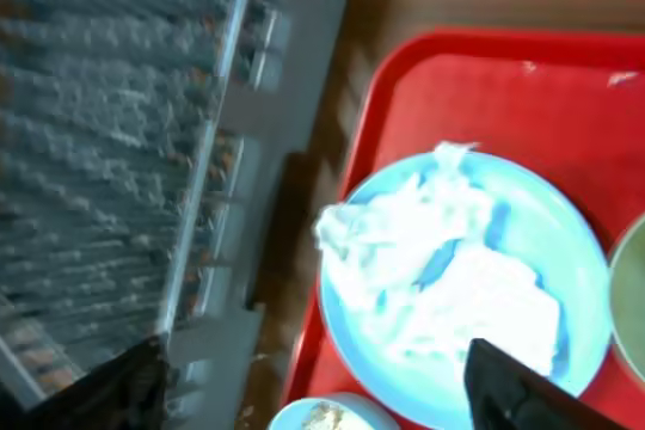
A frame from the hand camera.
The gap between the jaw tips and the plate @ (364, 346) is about 8.5 in.
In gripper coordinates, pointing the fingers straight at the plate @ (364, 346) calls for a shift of 1.4 in right and 5.7 in down.
